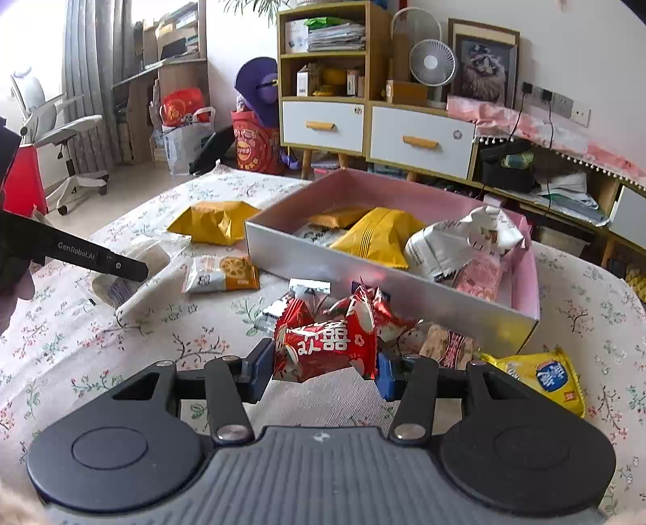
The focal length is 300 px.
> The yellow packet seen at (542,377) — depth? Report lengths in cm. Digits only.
15.1
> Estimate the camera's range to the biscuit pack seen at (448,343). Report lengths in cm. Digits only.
18.3
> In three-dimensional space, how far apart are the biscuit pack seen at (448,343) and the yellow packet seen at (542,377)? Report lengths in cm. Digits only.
7.4
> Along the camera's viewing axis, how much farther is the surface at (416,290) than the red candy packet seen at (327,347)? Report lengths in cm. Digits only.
8.1
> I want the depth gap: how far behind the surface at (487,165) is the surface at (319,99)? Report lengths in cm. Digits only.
18.3
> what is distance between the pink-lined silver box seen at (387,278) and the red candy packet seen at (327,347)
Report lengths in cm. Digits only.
10.3
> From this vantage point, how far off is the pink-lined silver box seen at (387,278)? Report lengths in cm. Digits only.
21.1
